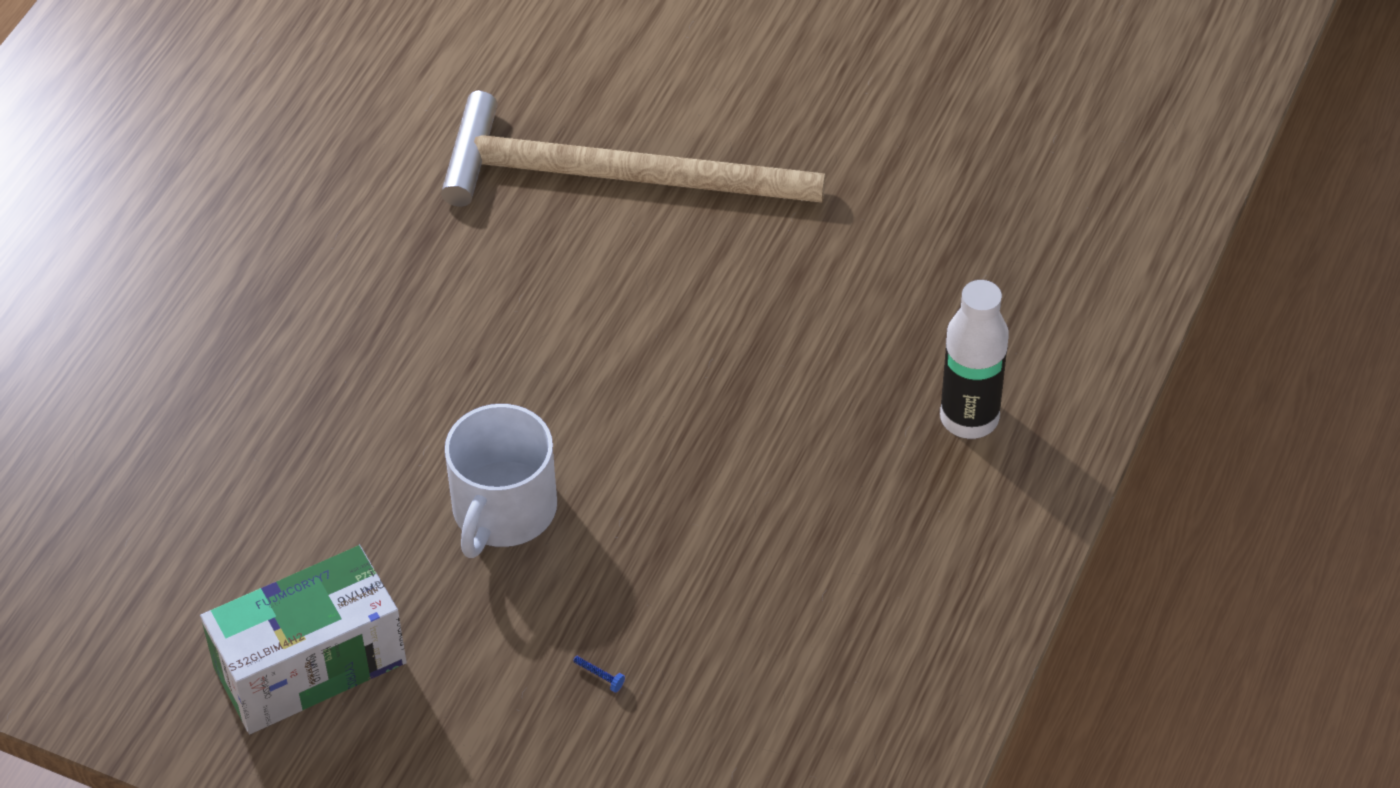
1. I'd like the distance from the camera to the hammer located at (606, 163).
2.55m
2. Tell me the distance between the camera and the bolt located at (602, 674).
2.25m
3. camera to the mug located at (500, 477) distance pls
2.37m
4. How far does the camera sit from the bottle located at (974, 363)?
2.32m
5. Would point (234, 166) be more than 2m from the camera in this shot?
yes
